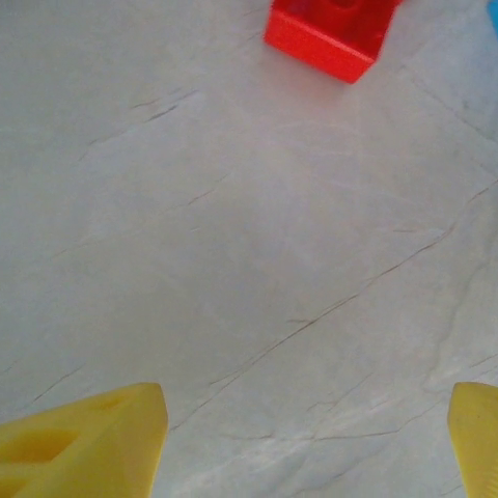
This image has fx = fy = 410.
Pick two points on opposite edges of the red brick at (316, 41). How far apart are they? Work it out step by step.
True span ≈ 3.5 cm
Opposite edges: (265, 41), (383, 41)
Apparent span = 383 - 265 = 118 px
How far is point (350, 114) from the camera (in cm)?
13.5
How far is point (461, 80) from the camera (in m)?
0.143
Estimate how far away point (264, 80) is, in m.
0.128
